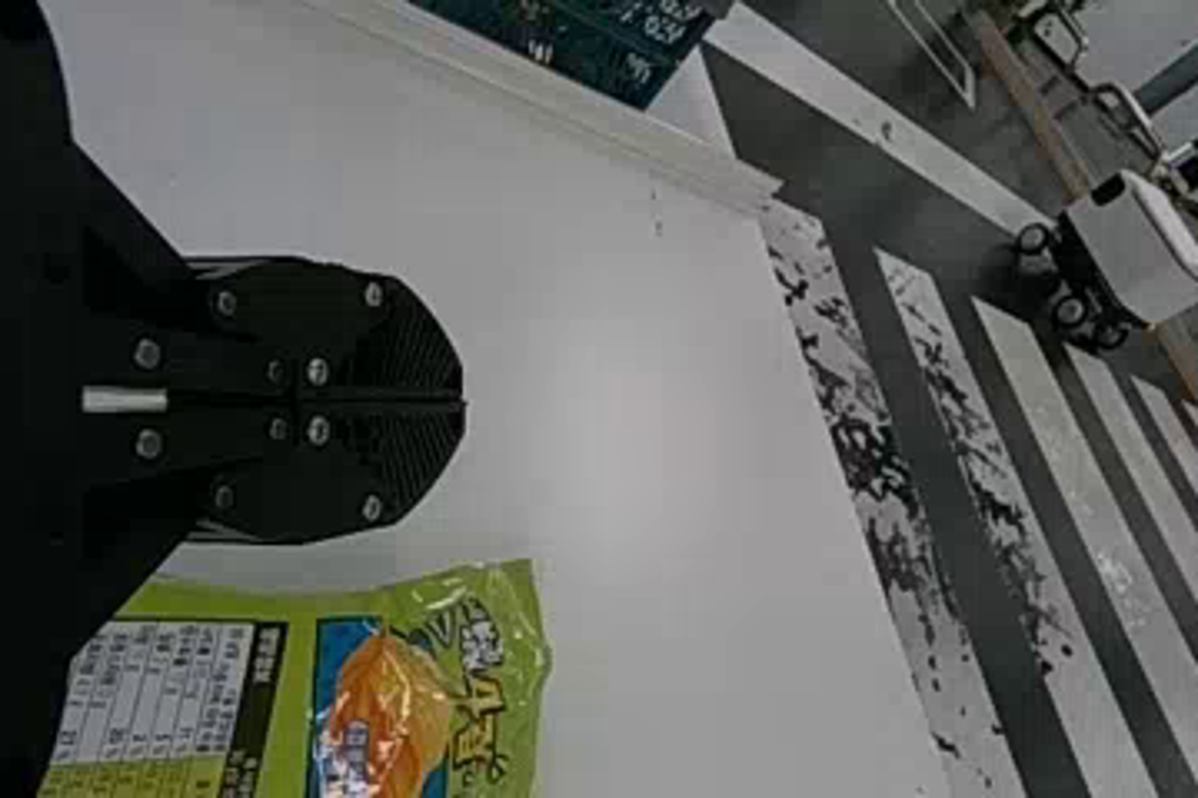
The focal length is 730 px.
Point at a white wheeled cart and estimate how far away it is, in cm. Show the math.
Location: (1133, 264)
Opposite edges: (1085, 199), (1149, 323)
Apparent size = sqrt((1149 - 1085)^2 + (323 - 199)^2) = 140 px
Actual size ≈ 76.3 cm
Distance = focal length * actual size / apparent size = 730 * 76.3 / 140 = 397.9 cm
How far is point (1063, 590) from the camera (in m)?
2.455
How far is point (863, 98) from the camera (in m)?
3.825
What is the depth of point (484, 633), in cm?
29.1
